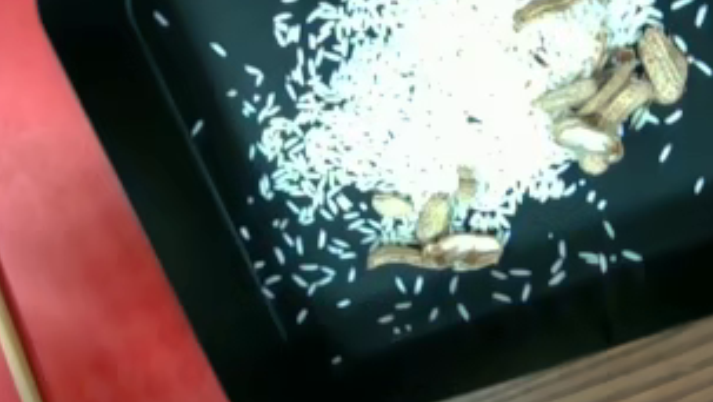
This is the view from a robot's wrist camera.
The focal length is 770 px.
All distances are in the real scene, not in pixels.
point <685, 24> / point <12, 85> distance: 9.7 inches.
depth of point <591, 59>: 9.5 inches.
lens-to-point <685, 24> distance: 9.4 inches.
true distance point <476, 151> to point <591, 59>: 1.9 inches.
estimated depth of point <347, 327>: 11.5 inches.
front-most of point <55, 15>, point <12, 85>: Point <55, 15>.
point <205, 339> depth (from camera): 10.3 inches.
